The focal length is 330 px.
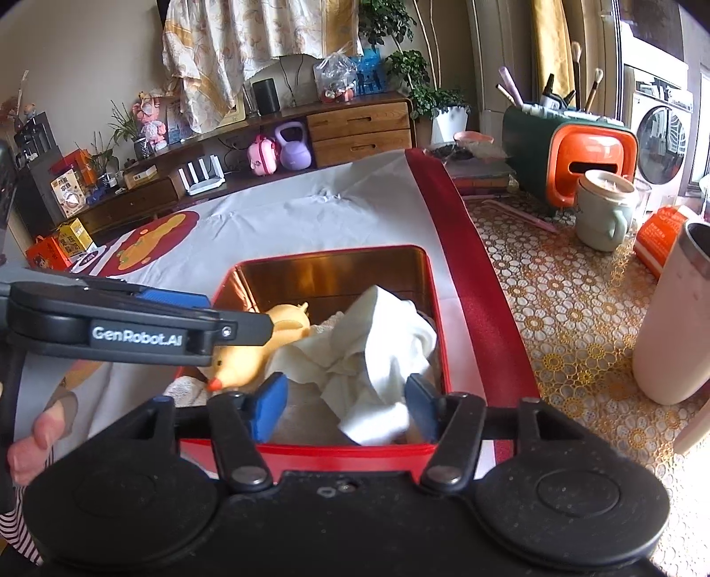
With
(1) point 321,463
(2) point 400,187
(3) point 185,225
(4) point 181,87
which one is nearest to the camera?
(1) point 321,463

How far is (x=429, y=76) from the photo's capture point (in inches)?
53.72

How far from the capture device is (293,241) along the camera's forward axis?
0.429 metres

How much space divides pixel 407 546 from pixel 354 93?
1799mm

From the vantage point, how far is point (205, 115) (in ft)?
5.043

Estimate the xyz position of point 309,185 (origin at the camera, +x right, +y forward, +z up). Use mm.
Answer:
(-70, 568, 210)

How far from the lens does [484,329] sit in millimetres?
263

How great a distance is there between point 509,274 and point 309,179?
16.41 inches

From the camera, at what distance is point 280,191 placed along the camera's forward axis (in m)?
0.578

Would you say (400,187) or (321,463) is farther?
(400,187)

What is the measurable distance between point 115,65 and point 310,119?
4.761ft

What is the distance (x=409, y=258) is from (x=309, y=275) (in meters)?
0.091

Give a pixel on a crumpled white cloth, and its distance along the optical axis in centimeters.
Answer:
[377,350], 16.1 centimeters

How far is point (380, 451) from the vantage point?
14.3 cm

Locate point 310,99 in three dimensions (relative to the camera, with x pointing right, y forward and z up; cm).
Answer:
(-21.5, 162.1, 115.0)

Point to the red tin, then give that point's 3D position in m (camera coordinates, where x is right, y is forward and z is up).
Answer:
[328, 255], at (-0.017, 0.284, 0.040)

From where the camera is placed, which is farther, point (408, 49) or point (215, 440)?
point (408, 49)

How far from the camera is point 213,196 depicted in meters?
1.679

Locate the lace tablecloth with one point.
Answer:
(554, 284)

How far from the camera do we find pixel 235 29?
119.0cm
